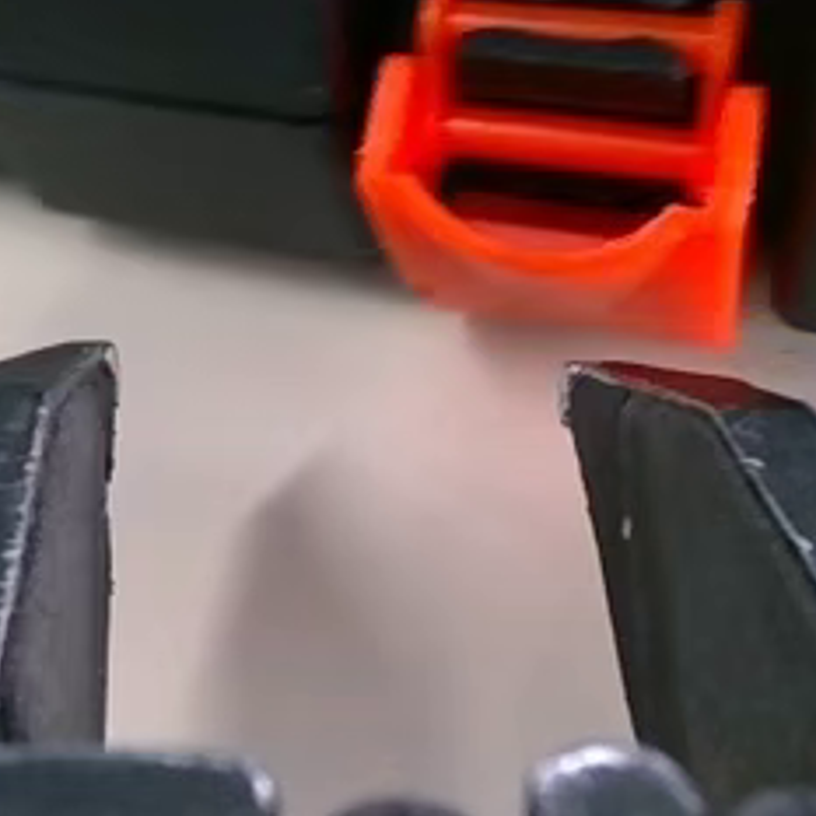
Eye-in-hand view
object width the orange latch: 3 cm
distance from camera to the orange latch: 11 cm
